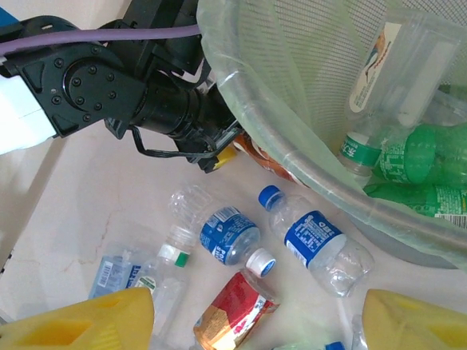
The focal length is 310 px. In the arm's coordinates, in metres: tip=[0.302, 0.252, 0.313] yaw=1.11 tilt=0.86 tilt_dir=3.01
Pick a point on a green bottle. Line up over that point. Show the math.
Green bottle: pixel (458, 156)
Where the gripper would land: (347, 302)
Error right in the picture ≈ 0.113 m
Error up in the picture ≈ 0.123 m
Picture right, in the arm's axes = (cos(yaw), sin(yaw)) = (cos(1.11), sin(1.11)) = (0.445, 0.896)
Picture up, in the arm's axes = (-sin(yaw), cos(yaw)) = (-0.896, 0.445)
Move = error right × picture right + error up × picture up = 0.113 × (0.445, 0.896) + 0.123 × (-0.896, 0.445) = (-0.060, 0.156) m
Goal = tip + move = (0.302, 0.252) + (-0.060, 0.156) = (0.242, 0.408) m
Distance to move = √((-0.060)² + 0.156²) = 0.167 m
Already lined up (within 0.02 m)? 0.167 ≥ 0.02, so no
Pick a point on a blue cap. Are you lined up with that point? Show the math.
Blue cap: pixel (270, 192)
Where the gripper would land: (347, 302)
Error right in the picture ≈ -0.081 m
Error up in the picture ≈ 0.129 m
Picture right, in the arm's axes = (cos(yaw), sin(yaw)) = (cos(1.11), sin(1.11)) = (0.445, 0.896)
Picture up, in the arm's axes = (-sin(yaw), cos(yaw)) = (-0.896, 0.445)
Move = error right × picture right + error up × picture up = -0.081 × (0.445, 0.896) + 0.129 × (-0.896, 0.445) = (-0.152, -0.015) m
Goal = tip + move = (0.302, 0.252) + (-0.152, -0.015) = (0.150, 0.237) m
Distance to move = √((-0.152)² + (-0.015)²) = 0.153 m
Lined up (within 0.02 m)? 0.153 ≥ 0.02, so no
